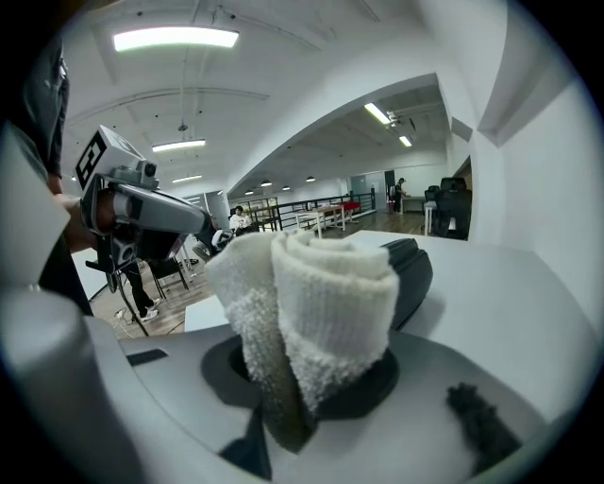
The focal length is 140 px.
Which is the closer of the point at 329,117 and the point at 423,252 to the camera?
the point at 423,252

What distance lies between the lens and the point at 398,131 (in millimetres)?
2959

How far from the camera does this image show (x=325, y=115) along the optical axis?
4.992 ft

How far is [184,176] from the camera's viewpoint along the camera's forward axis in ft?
15.031

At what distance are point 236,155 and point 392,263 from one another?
575.8 cm

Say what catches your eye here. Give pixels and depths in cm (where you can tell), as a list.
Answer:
- cloth [315,306]
- backpack [417,266]: 19.2 cm

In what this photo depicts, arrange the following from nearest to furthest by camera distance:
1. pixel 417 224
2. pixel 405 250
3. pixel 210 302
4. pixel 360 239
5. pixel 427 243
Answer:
pixel 405 250 → pixel 210 302 → pixel 427 243 → pixel 360 239 → pixel 417 224

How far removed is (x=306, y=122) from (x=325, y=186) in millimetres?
3383

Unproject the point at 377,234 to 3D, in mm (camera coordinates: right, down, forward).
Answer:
(398, -46, 725)

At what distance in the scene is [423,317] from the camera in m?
0.210

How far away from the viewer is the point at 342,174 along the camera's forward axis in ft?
16.395

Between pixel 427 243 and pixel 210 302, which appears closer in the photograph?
pixel 210 302

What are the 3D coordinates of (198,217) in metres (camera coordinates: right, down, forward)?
(-0.108, -0.026, 0.125)

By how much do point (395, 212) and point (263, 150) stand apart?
5.154 m

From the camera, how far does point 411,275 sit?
0.180m

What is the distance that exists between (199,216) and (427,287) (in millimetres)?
360

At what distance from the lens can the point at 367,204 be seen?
5089 millimetres

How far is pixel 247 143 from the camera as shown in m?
3.411
